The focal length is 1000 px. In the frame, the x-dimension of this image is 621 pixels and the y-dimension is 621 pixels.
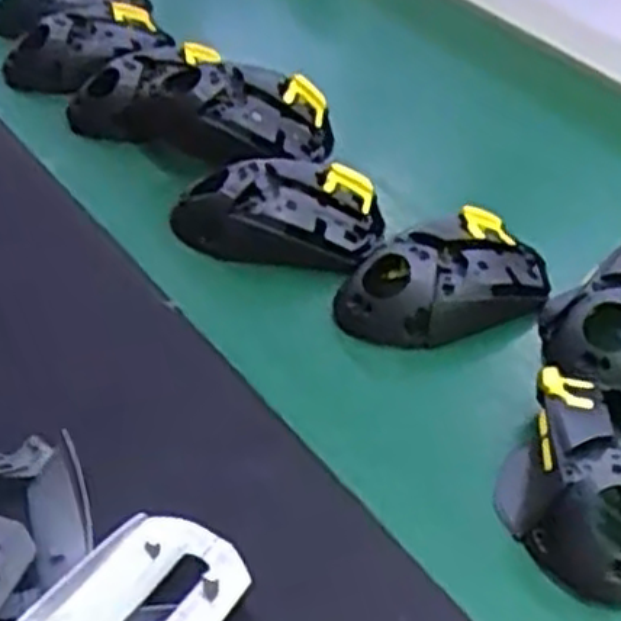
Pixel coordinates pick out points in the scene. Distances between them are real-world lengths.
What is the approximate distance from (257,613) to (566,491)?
13.5 centimetres

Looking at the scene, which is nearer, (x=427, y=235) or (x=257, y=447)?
(x=257, y=447)

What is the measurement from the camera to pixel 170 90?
0.619 metres

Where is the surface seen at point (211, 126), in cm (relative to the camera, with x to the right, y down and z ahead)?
(-6.0, -11.0, 60.5)

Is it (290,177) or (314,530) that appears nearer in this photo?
(314,530)

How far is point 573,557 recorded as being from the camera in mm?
397

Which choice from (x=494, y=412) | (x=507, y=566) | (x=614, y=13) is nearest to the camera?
(x=507, y=566)

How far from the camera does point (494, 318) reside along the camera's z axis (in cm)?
52.2

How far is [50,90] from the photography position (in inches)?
26.89

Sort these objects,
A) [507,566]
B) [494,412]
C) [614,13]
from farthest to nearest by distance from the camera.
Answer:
[614,13], [494,412], [507,566]

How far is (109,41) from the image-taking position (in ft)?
2.294

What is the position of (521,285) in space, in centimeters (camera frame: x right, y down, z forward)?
(11.1, -1.3, 52.8)

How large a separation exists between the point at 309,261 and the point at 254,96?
0.127m

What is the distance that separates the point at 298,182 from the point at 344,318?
95mm

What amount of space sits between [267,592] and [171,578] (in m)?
0.037

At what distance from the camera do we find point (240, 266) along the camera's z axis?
556mm

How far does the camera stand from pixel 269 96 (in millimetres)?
624

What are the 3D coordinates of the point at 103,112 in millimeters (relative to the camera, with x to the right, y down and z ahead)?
(-134, -128, 652)

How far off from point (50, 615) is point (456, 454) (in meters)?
0.199

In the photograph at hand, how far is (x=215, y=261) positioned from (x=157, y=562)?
0.223 meters

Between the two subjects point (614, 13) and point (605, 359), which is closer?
point (605, 359)

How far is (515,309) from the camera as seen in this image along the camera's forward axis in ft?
1.721

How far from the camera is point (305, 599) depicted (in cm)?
36.9
